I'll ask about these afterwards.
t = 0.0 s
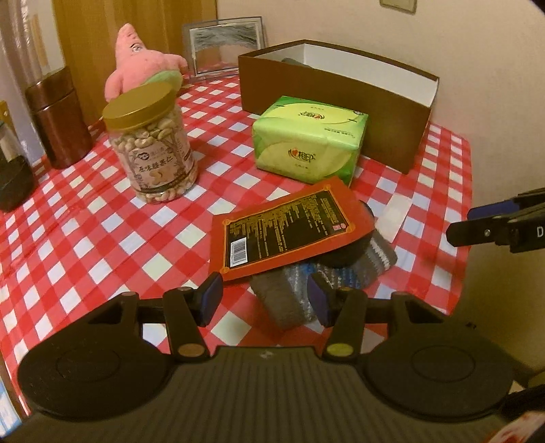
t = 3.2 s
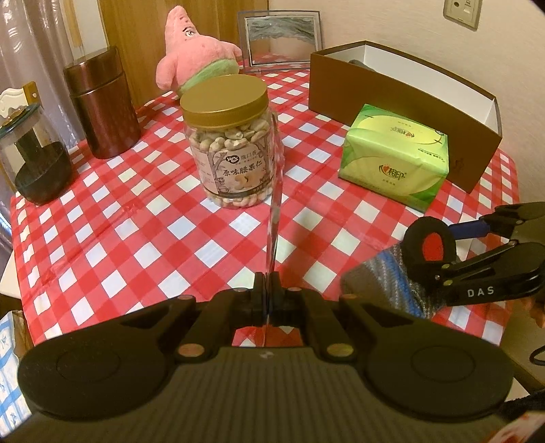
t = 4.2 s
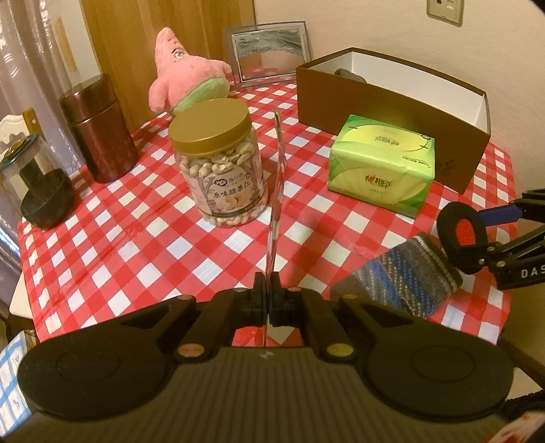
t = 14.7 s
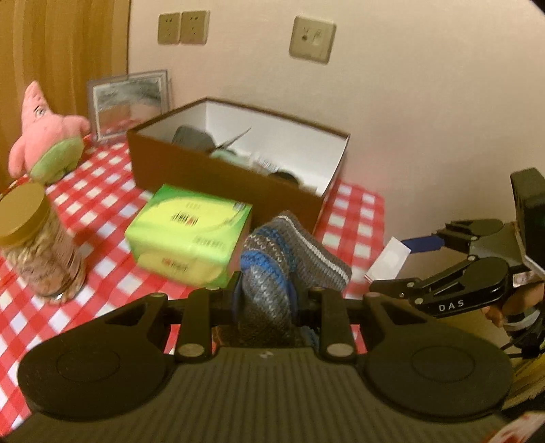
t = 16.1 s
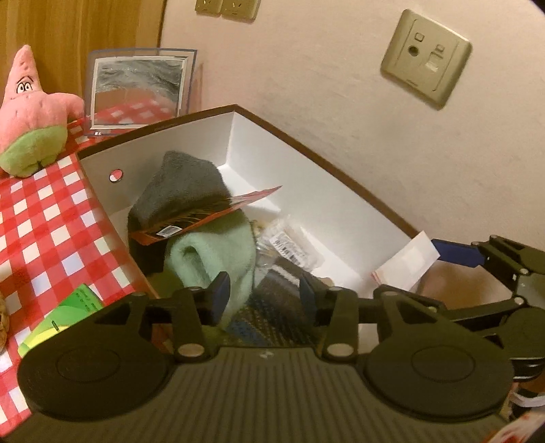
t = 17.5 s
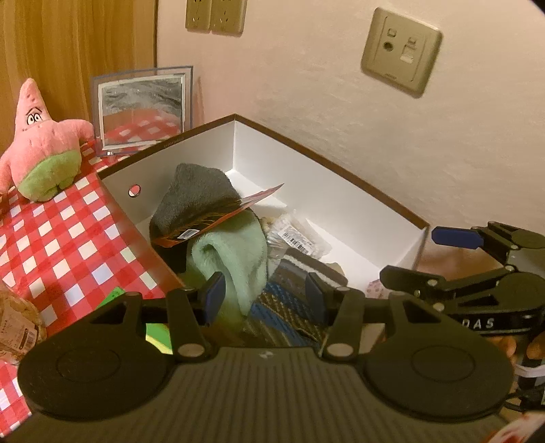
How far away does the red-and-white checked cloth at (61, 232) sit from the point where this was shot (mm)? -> The camera is 323 mm from the red-and-white checked cloth at (61, 232).
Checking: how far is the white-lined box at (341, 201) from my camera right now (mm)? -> It's roughly 344 mm from the lens.
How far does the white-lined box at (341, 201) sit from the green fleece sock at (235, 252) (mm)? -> I get 172 mm.
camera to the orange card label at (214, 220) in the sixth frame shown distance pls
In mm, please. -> Estimated at 282 mm.
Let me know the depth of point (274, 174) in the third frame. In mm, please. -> It's roughly 387 mm from the lens.
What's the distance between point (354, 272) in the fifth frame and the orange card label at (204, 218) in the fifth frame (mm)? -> That's roughly 224 mm.
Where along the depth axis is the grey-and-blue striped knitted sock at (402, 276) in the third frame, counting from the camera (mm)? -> That's 233 mm.
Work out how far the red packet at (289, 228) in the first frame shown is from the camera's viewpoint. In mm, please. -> The depth is 250 mm.
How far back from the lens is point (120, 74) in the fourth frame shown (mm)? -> That's 597 mm.
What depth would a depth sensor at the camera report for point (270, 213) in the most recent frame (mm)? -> Around 410 mm.
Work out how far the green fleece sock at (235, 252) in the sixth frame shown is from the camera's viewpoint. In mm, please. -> I'd say 256 mm.
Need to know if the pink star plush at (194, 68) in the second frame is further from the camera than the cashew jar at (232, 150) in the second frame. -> Yes
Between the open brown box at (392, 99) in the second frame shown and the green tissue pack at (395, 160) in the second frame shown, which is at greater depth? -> It would be the open brown box.
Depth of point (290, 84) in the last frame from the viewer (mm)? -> It's roughly 344 mm from the lens.
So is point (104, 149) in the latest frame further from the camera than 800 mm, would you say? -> No
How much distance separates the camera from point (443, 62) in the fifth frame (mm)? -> 178 mm.
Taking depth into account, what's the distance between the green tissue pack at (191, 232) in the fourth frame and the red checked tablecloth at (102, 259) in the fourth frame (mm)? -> Roughly 169 mm.
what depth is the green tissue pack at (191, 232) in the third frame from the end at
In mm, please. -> About 266 mm.
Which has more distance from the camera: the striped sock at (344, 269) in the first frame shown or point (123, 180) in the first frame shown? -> Point (123, 180) in the first frame shown, by depth.
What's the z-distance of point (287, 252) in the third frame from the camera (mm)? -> Approximately 298 mm.
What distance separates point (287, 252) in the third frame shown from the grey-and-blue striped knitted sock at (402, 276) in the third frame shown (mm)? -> approx 135 mm
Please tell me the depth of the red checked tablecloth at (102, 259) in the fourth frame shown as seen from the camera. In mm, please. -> The depth is 310 mm.
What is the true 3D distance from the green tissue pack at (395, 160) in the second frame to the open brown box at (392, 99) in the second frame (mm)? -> Looks like 137 mm.
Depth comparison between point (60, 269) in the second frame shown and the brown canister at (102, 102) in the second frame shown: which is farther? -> Probably the brown canister at (102, 102) in the second frame shown.
